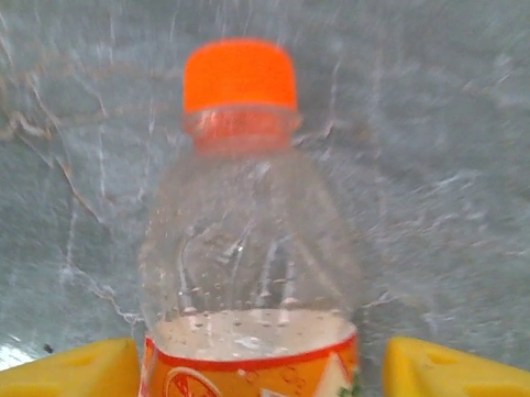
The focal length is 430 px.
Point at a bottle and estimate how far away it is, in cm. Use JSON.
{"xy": [241, 342], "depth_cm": 7.9}
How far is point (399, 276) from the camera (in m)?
0.14
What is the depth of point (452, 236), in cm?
14.1
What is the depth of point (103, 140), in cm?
14.3
